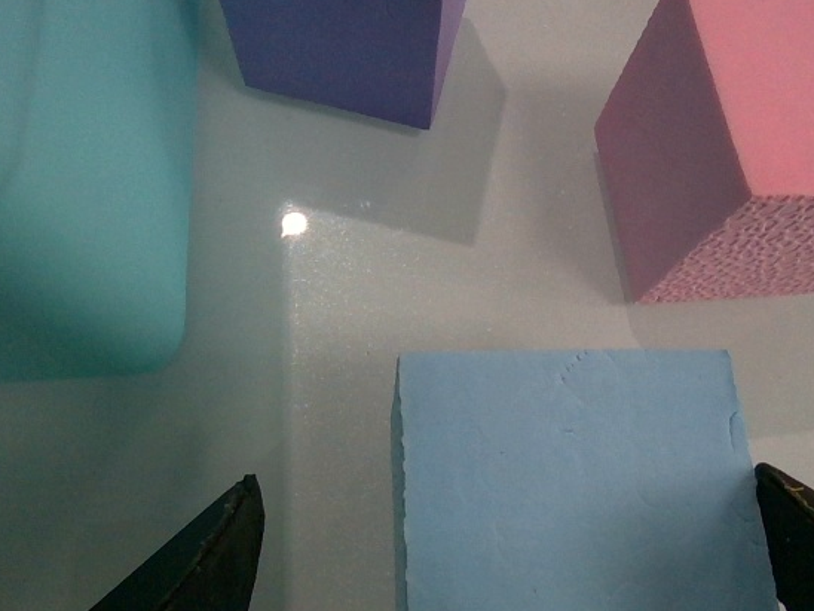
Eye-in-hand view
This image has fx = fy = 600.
hand lateral shift for the blue block at (581, 552) (inches)	right 0.6
depth to the blue block at (581, 552) (inches)	3.7
